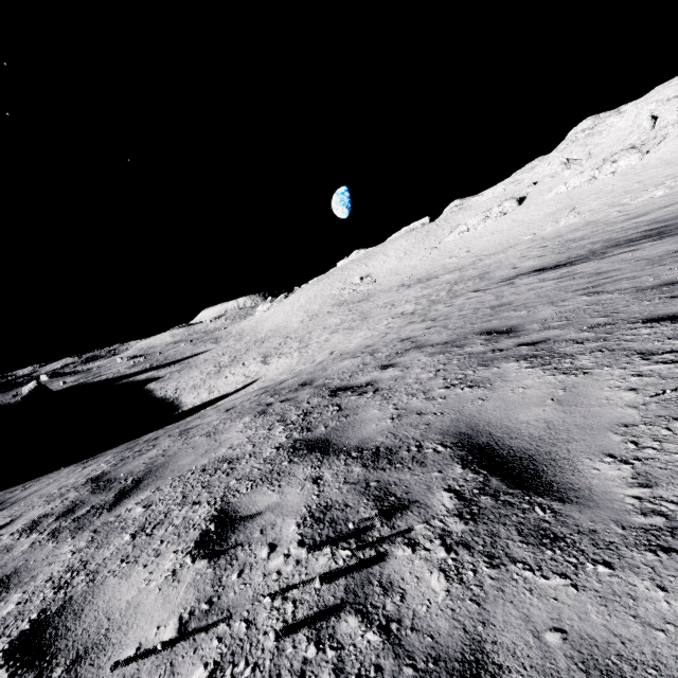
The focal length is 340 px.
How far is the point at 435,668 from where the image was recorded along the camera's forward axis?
44.0 inches

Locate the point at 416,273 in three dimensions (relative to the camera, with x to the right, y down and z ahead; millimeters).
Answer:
(12705, -10630, 55312)

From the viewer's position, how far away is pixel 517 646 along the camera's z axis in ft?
3.64

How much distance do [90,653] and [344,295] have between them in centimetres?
6307

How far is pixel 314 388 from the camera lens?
6652 mm

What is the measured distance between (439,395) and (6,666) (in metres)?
3.53

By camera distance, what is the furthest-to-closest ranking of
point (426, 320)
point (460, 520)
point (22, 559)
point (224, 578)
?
1. point (426, 320)
2. point (22, 559)
3. point (224, 578)
4. point (460, 520)

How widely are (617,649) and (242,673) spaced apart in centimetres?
129

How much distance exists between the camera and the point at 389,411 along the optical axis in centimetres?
364

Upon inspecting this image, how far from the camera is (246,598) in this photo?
167 cm

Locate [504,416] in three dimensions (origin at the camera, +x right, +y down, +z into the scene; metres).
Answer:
(1.32, 0.62, 2.69)

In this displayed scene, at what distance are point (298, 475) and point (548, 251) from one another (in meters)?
31.7

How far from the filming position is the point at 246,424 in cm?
535

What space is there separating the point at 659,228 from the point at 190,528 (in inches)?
914

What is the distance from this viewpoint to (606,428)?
211 centimetres

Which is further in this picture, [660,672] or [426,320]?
[426,320]

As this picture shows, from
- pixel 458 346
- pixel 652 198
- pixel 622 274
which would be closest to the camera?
pixel 458 346

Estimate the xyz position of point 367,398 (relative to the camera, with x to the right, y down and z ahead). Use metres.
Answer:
(0.36, 0.77, 4.35)

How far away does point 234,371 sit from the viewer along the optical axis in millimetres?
42938

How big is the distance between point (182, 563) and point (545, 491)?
2180 mm

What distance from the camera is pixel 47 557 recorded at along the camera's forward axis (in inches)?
116

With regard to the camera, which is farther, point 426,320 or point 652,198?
point 652,198

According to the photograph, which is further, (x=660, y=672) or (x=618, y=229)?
(x=618, y=229)
